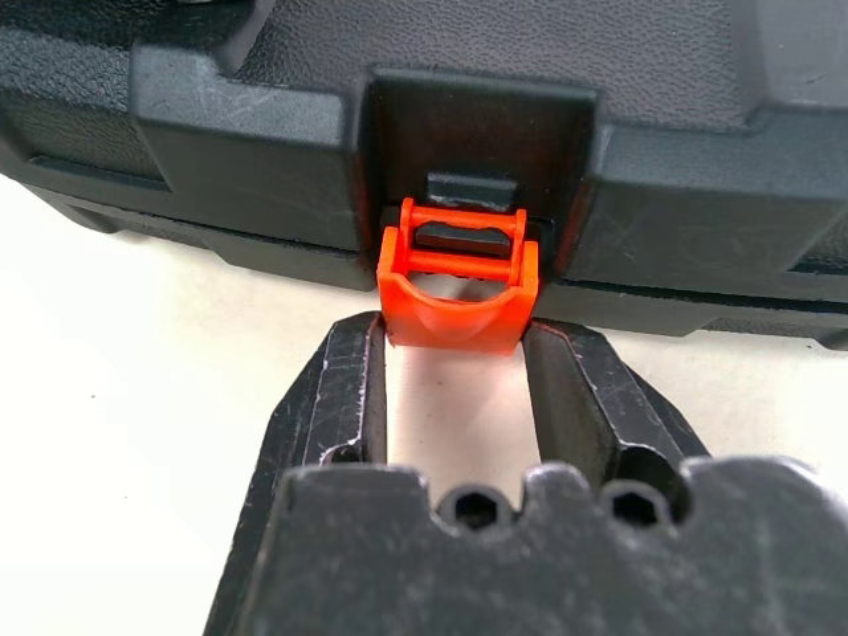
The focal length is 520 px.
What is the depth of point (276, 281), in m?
0.134
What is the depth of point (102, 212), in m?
0.119
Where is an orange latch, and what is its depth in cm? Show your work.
Pixel: (419, 318)
Endpoints: (378, 269), (539, 284)
Size in pixels = √((539 − 378)² + (284 − 269)²) = 162 px
True size ≈ 2.7 cm
Depth = focal length × true size ÷ size in pixels = 520 × 2.7 ÷ 162 = 8.7 cm
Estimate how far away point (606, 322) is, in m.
0.112
